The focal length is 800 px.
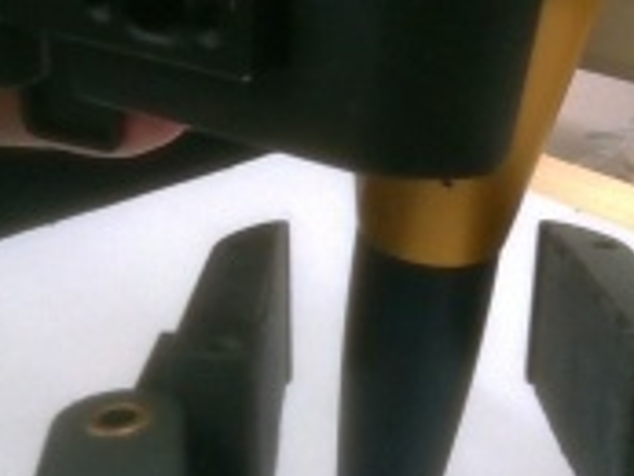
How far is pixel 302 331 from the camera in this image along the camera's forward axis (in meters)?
0.370

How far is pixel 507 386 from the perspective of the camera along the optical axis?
327mm

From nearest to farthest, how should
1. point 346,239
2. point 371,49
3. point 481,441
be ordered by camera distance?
point 371,49
point 481,441
point 346,239

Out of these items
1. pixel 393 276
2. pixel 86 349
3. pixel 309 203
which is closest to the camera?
pixel 393 276

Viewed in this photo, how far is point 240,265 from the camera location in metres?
0.111

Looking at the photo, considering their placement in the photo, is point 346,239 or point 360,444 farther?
point 346,239

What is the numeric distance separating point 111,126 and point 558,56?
2.62 inches

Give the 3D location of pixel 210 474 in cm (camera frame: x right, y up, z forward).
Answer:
(-1.2, -2.6, 8.9)

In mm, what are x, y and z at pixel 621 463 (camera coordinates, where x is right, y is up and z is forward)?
(36, -27, 94)

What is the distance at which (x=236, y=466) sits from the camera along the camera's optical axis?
8.9cm

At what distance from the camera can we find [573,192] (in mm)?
529

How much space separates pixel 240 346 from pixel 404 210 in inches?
1.18

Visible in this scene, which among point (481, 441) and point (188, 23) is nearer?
point (188, 23)

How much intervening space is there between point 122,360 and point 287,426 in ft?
0.290

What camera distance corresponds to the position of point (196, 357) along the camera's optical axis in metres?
0.087

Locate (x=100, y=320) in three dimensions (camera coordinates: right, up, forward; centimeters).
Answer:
(-10.3, -3.9, 38.3)

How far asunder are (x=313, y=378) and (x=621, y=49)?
1567 mm

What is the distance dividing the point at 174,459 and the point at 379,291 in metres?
0.025

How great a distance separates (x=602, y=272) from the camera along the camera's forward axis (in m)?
0.107

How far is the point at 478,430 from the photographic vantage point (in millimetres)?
305

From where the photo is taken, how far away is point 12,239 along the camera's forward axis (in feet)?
1.507

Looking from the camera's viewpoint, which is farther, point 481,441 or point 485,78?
point 481,441

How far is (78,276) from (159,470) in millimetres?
364
